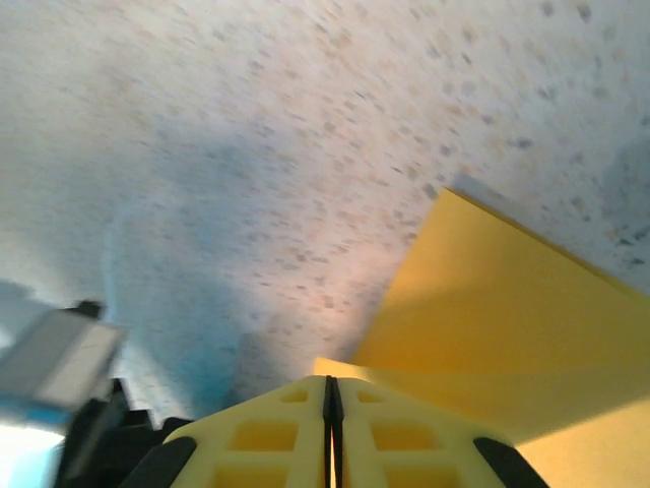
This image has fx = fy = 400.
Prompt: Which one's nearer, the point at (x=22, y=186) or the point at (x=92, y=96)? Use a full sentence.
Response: Between the point at (x=92, y=96) and the point at (x=22, y=186), the nearer to the camera turns out to be the point at (x=92, y=96).

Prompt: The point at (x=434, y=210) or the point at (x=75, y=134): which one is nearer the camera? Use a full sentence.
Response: Of the point at (x=434, y=210) and the point at (x=75, y=134), the lower depth value goes to the point at (x=434, y=210).

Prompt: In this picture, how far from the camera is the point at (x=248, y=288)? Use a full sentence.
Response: The camera sees the point at (x=248, y=288) at a depth of 7.0 in.

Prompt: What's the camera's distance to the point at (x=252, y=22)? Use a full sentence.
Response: The point at (x=252, y=22) is at a depth of 6.3 in.

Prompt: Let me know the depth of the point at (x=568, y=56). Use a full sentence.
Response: The camera sees the point at (x=568, y=56) at a depth of 3.7 in.

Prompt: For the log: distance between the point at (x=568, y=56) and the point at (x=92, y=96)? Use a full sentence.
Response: The Euclidean distance from the point at (x=568, y=56) to the point at (x=92, y=96) measures 10.7 in.

